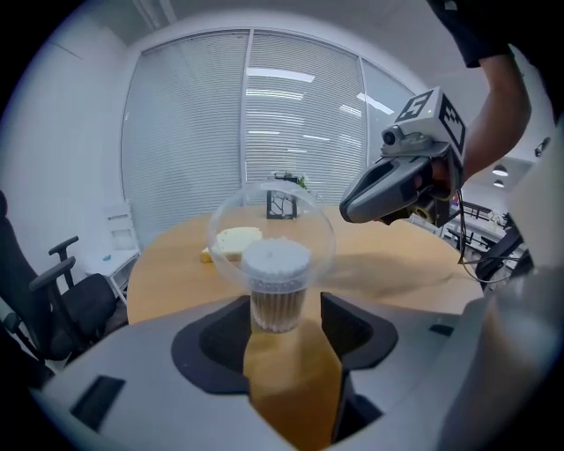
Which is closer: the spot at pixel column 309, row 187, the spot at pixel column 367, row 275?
spot at pixel column 367, row 275
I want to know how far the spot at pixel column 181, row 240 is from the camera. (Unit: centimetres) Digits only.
28.6
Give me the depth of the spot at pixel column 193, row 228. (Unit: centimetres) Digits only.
38.0
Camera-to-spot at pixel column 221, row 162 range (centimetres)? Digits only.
84.0
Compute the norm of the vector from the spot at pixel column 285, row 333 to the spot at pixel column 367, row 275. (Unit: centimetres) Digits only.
15.0
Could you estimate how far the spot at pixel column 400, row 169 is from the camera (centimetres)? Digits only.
10.5
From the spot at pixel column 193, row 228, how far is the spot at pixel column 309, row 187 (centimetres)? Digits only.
88.4
